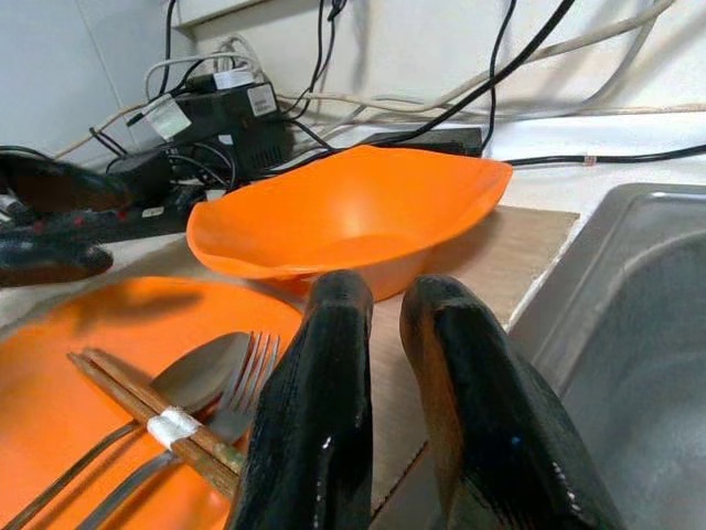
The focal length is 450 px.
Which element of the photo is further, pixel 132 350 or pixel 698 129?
pixel 698 129

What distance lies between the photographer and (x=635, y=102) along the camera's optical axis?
1.201ft

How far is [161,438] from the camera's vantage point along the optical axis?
0.173 m

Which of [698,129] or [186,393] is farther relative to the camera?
[698,129]

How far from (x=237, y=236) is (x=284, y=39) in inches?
15.57

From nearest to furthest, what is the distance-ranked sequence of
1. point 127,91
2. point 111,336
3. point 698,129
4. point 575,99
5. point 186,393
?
1. point 186,393
2. point 111,336
3. point 698,129
4. point 575,99
5. point 127,91

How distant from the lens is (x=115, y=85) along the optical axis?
648mm

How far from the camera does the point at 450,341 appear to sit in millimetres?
72

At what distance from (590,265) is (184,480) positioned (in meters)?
0.230

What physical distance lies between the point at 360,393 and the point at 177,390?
0.170 metres

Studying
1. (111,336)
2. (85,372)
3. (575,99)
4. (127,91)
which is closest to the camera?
(85,372)

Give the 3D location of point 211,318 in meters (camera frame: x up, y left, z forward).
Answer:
(-0.033, 0.082, 0.258)

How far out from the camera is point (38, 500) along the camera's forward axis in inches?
6.47

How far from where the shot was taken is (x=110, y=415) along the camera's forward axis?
0.205 m

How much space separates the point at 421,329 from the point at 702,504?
0.322 metres

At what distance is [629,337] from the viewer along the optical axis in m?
0.242

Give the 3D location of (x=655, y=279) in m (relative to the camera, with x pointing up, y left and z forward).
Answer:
(-0.011, -0.175, 0.254)

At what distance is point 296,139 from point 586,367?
1.664 ft

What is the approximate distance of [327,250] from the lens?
32.3 centimetres

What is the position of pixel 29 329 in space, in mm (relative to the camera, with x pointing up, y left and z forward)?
(-43, 202, 276)

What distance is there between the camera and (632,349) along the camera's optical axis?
0.813 feet

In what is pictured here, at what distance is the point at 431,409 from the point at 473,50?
42.7cm

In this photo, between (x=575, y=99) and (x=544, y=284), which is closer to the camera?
(x=544, y=284)
